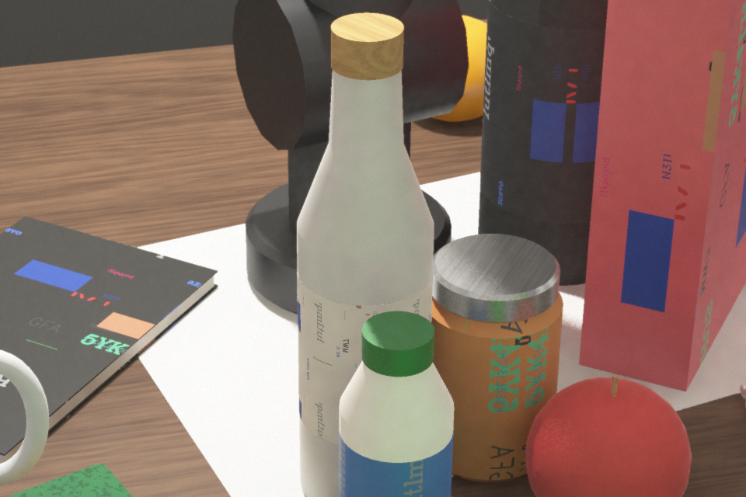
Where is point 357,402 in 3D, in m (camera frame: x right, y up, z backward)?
(-0.006, -0.064, -0.753)

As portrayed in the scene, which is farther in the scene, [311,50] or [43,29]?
[43,29]

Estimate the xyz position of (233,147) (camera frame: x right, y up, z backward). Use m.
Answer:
(-0.089, 0.064, -1.161)

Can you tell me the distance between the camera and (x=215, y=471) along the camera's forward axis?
866 millimetres

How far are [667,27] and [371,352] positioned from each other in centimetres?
22.1

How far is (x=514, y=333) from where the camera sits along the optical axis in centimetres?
81.4

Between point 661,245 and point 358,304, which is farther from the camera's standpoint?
point 661,245

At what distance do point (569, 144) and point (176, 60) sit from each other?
0.396 m

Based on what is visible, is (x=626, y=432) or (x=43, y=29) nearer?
(x=626, y=432)

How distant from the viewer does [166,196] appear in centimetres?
110.3

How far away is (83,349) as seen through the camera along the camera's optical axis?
937 mm

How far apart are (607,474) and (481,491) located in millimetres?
88

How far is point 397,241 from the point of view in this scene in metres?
0.769

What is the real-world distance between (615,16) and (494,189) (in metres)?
0.184

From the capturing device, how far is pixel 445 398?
760 millimetres

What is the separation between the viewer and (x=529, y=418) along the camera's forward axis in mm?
841

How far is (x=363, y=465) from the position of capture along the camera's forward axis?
75.9 cm

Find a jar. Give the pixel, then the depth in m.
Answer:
(496, 347), 0.815 m
